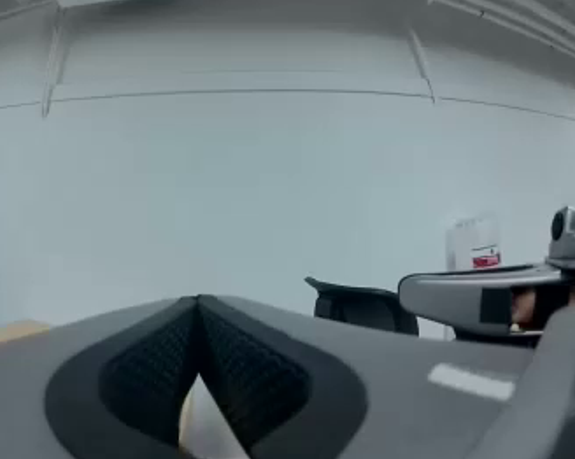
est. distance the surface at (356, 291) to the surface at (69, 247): 1.4 m.
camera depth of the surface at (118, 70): 1.3 m.
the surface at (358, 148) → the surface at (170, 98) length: 1.1 m.
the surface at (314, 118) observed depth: 1.5 m.
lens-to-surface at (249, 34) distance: 1.5 m.
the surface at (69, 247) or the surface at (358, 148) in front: The surface at (69, 247).
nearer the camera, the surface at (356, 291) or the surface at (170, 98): The surface at (356, 291).
